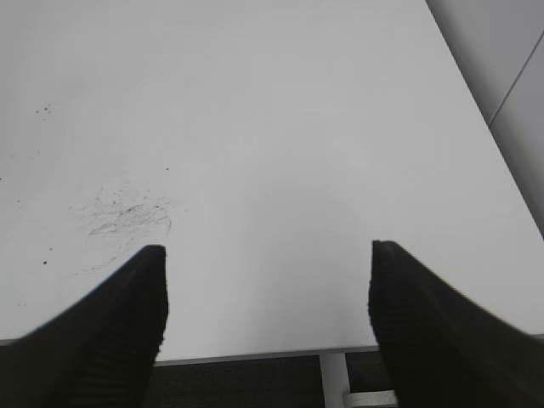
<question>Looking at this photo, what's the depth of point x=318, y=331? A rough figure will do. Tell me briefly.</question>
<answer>The depth is 34 centimeters.</answer>
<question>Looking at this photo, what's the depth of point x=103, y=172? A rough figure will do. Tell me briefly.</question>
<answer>The depth is 43 centimeters.</answer>
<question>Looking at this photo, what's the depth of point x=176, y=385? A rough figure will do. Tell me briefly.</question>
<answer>The depth is 111 centimeters.</answer>
